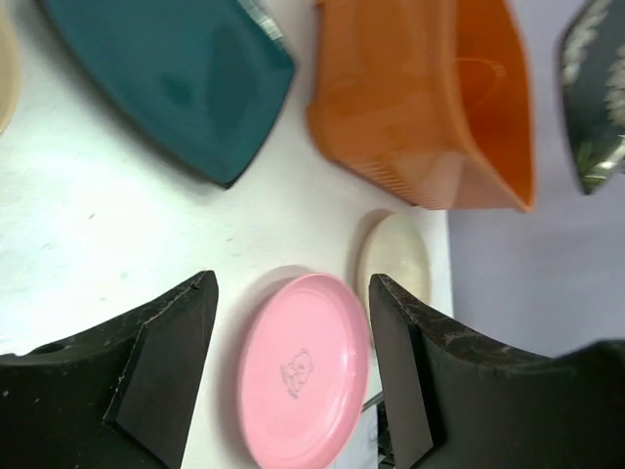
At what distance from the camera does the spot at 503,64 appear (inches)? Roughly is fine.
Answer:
24
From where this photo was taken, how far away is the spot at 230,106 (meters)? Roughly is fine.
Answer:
0.33
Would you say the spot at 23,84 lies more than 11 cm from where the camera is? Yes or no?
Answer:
yes
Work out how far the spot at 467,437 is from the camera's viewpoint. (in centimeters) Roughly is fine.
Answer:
6
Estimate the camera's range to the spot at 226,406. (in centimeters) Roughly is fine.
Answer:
33
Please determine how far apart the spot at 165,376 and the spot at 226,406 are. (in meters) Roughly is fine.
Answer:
0.25
